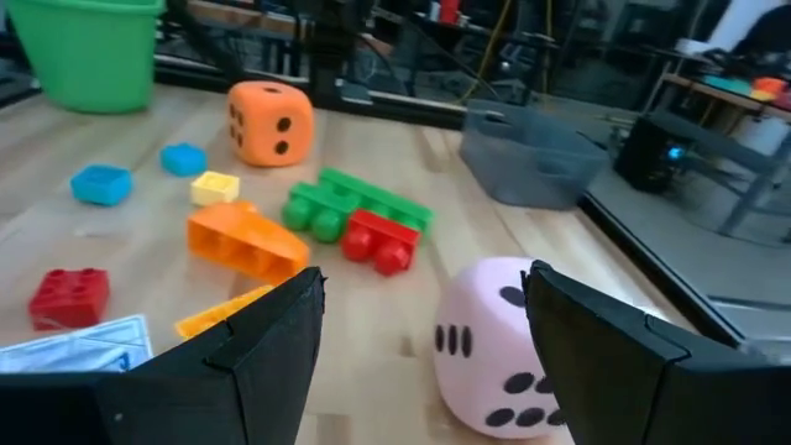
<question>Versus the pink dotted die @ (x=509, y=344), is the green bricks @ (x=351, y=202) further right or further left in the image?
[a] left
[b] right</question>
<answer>[a]</answer>
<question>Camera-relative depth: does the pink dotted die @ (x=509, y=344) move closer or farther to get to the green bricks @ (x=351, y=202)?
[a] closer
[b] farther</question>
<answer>[b]</answer>
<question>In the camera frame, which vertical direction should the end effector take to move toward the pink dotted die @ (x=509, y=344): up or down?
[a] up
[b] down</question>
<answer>[b]</answer>
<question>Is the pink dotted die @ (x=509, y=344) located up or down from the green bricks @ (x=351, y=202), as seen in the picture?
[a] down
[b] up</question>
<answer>[a]</answer>
